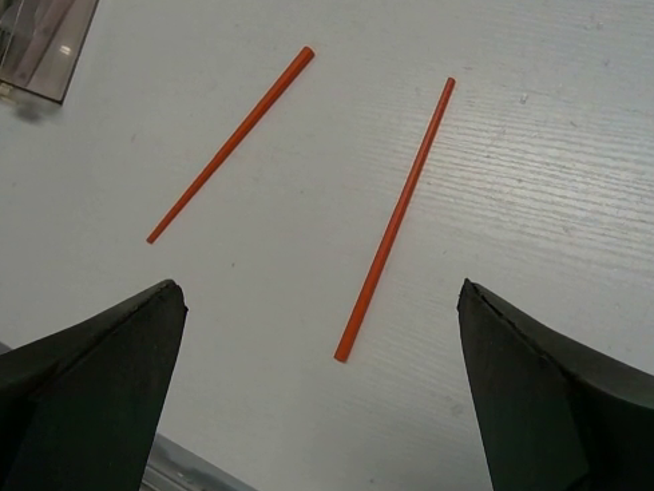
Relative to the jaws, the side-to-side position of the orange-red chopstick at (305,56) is 2 centimetres left.
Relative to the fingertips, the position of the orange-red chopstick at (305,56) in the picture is higher.
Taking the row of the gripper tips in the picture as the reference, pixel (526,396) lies below it.
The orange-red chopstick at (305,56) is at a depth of 36 centimetres.
